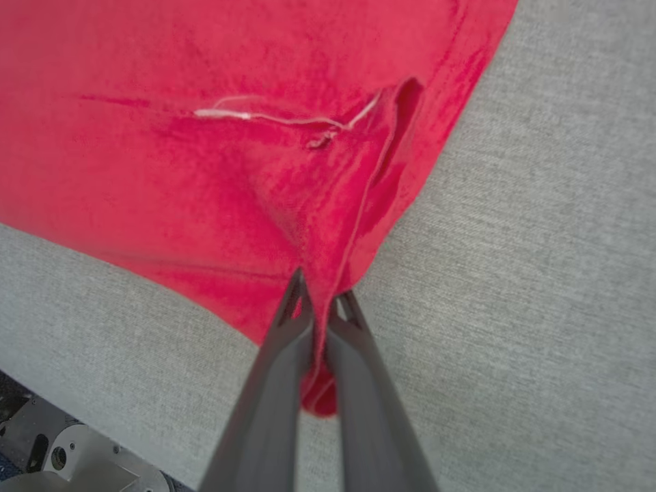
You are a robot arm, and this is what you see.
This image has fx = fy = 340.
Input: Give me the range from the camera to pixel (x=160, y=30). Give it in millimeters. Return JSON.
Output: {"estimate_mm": 151}
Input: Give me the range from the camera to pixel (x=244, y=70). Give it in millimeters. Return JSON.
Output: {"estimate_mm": 143}
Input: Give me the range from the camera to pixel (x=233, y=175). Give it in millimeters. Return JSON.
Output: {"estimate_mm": 138}
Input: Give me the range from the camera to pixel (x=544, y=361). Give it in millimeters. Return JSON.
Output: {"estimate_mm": 125}
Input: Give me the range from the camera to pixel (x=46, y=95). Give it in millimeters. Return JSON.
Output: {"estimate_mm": 159}
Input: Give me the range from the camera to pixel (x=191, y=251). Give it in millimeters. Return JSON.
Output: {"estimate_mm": 141}
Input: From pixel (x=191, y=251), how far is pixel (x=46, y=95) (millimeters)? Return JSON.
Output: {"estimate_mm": 120}
